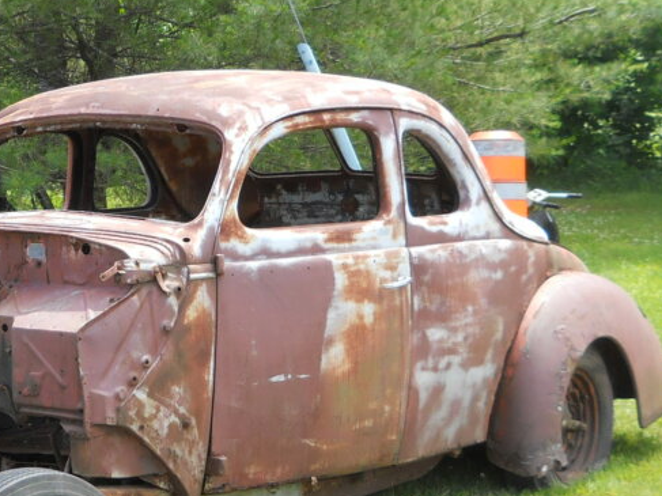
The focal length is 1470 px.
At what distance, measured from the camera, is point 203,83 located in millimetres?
6056

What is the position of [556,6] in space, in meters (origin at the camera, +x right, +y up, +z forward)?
(2.05, 2.21, 13.69)

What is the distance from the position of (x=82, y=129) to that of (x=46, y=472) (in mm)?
2315

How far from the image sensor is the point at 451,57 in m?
13.0

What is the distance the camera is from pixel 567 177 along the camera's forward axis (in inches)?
995

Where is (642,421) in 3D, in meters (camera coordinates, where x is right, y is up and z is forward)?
(1.54, -0.87, 7.49)

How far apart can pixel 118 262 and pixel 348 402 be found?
1196 millimetres

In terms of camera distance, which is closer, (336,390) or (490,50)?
(336,390)

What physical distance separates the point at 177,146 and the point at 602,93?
29.1 ft

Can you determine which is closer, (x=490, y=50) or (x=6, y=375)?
(x=6, y=375)

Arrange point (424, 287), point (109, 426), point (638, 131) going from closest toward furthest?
point (109, 426)
point (424, 287)
point (638, 131)

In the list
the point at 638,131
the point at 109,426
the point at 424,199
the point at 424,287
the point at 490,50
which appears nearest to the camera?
the point at 109,426

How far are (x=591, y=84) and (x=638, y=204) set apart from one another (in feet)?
25.8

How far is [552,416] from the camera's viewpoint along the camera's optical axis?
6765mm

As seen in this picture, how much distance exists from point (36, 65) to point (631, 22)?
18.9 feet

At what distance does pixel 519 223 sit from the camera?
6.97 metres

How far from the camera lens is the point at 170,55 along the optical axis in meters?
11.5

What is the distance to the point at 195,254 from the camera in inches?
209

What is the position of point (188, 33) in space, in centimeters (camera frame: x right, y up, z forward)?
(-113, 170, 1157)

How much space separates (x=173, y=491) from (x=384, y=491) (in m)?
1.87

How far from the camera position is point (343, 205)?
724 cm

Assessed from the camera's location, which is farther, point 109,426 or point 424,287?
point 424,287

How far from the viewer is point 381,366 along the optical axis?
595cm
